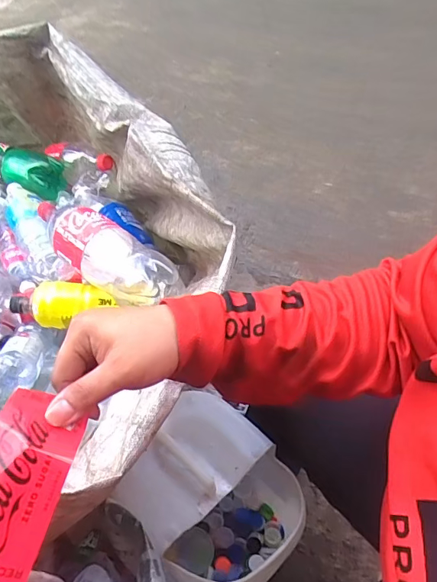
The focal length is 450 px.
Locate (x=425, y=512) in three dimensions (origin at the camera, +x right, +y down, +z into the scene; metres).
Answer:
(0.125, 0.134, 0.263)

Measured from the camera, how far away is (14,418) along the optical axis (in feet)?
0.805

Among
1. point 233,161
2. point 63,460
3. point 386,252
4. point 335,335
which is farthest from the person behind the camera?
point 233,161

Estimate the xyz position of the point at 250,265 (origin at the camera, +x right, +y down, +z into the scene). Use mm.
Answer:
(107, -83, 1506)

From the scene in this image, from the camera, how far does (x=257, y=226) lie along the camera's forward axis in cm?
162.8

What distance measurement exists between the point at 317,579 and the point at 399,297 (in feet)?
2.483

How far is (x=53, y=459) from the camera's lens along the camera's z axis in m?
0.240

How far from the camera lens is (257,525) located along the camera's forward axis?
88.4cm

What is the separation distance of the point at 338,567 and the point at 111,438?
642 millimetres

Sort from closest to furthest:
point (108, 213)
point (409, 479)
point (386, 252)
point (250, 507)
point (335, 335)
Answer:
point (409, 479) → point (335, 335) → point (108, 213) → point (250, 507) → point (386, 252)

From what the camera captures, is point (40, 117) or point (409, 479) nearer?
point (409, 479)

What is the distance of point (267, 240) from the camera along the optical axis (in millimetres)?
1573

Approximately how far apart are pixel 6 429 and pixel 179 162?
507mm

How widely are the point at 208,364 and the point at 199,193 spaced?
0.373 m

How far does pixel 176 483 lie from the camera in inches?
25.20

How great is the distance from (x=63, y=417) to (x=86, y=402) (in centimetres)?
1.6

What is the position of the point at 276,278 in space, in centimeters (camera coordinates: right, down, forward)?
(18.7, -3.6, 146.8)

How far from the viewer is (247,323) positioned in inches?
12.31

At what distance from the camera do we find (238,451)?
65.9 centimetres

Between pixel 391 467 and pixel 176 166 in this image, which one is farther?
pixel 176 166

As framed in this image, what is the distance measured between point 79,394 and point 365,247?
135.3 centimetres

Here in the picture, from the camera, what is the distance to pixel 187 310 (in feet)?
0.982

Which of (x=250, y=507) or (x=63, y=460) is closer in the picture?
(x=63, y=460)
